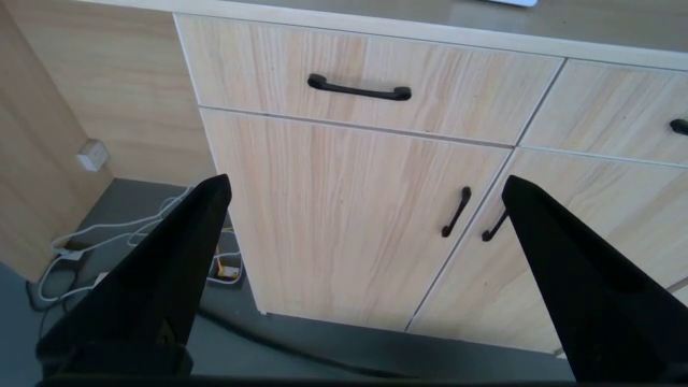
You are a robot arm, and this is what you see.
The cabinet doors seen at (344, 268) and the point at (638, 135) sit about 56.6 cm from each other.
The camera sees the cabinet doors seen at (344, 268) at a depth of 81.8 cm.
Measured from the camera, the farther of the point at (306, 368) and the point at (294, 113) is the point at (306, 368).
